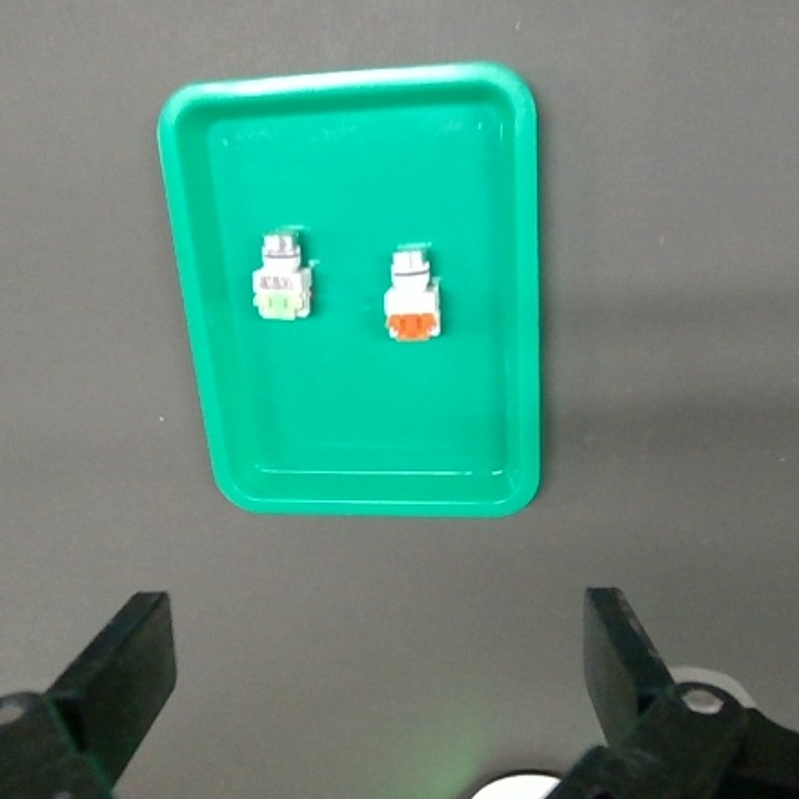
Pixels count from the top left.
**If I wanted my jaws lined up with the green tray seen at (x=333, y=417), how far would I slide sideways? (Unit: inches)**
2.6 in to the left

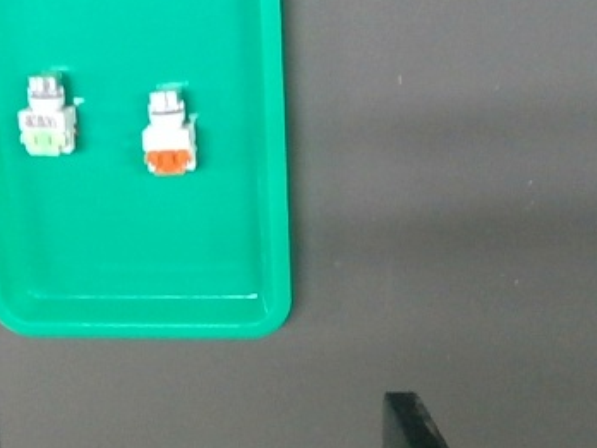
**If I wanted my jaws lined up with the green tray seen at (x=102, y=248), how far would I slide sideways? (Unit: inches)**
4.2 in to the left

